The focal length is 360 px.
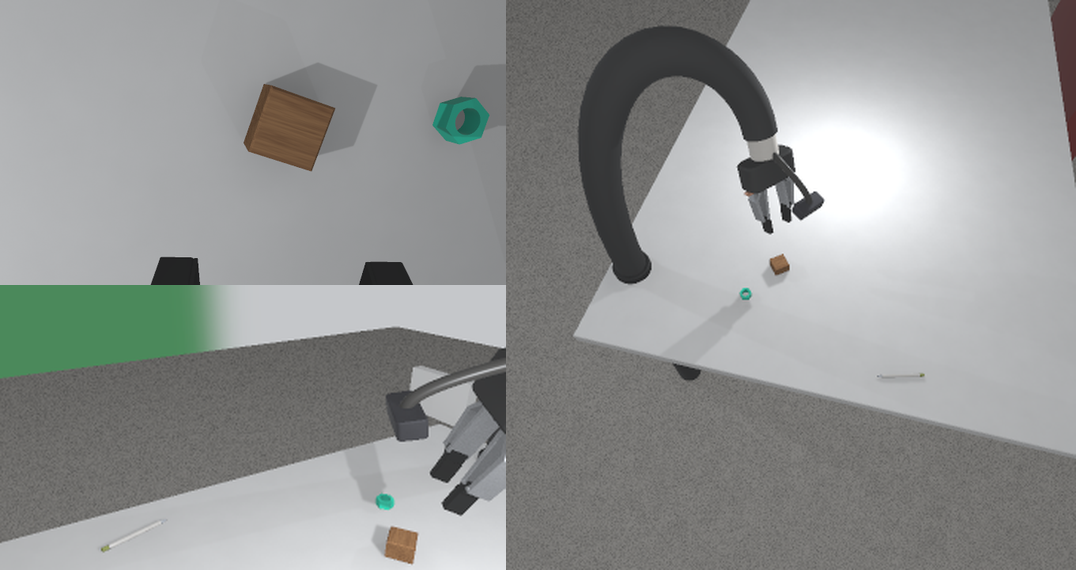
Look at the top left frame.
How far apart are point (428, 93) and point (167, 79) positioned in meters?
0.163

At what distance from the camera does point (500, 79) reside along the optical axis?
0.766 feet

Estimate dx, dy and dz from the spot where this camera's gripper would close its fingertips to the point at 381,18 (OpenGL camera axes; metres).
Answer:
(0.069, 0.117, -0.108)

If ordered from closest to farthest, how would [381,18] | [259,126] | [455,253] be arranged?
[259,126] → [381,18] → [455,253]

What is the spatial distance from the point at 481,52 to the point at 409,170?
0.087m

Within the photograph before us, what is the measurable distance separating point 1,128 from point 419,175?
0.255 metres

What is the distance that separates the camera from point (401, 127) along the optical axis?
23.1 cm

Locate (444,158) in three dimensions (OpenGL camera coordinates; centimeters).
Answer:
(12.7, -1.1, -23.9)

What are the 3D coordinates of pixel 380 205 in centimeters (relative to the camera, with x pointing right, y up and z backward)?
(8.5, -4.2, -23.9)

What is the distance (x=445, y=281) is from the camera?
0.844ft

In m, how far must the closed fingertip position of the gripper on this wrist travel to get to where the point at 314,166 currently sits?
0.127

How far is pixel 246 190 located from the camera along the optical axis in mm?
225

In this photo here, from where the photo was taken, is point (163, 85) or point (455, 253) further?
point (455, 253)

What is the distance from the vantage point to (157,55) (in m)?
0.203

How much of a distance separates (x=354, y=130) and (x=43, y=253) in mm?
204

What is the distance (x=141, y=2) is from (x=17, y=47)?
7.0 cm

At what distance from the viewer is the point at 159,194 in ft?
0.716

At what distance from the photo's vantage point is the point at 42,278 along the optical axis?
21.8 cm

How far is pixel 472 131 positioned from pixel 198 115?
17.0 cm

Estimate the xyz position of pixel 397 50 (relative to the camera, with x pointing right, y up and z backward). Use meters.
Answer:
(0.089, 0.056, -0.221)

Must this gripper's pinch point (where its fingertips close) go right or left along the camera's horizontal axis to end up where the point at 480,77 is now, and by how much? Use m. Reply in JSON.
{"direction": "right", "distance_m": 0.139}

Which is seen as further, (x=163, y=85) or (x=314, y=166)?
(x=314, y=166)

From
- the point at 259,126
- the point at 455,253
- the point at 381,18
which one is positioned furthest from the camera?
the point at 455,253

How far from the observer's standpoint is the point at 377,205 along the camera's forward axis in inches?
9.40

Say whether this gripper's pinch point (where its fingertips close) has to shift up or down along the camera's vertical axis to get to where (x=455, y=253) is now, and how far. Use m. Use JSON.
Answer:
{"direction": "down", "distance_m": 0.036}

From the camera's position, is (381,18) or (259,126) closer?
(259,126)

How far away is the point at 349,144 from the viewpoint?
8.98 inches
